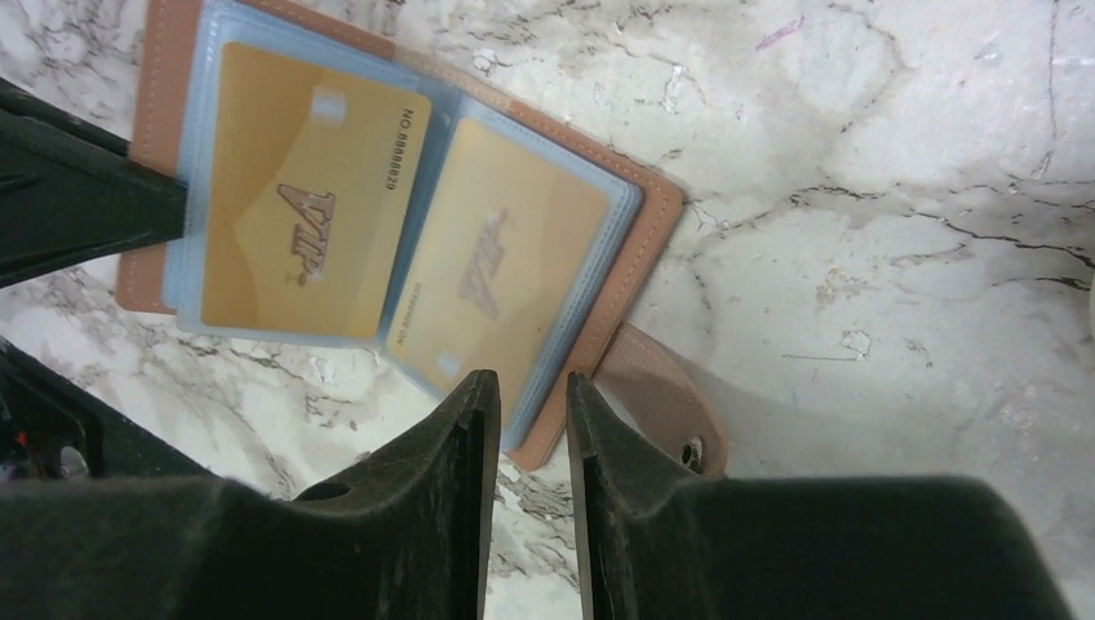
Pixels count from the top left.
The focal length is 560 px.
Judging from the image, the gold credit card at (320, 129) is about 8.2 cm long.
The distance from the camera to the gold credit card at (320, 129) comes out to 15.6 cm.
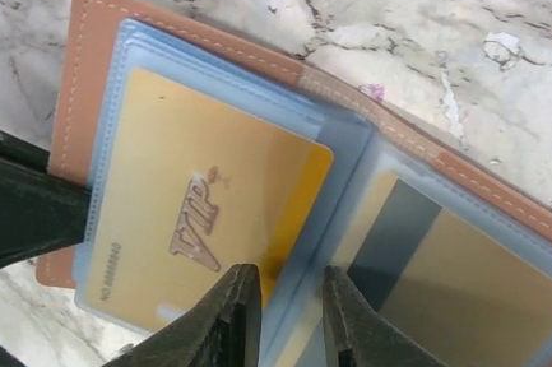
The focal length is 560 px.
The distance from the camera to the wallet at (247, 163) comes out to 14.1 cm.
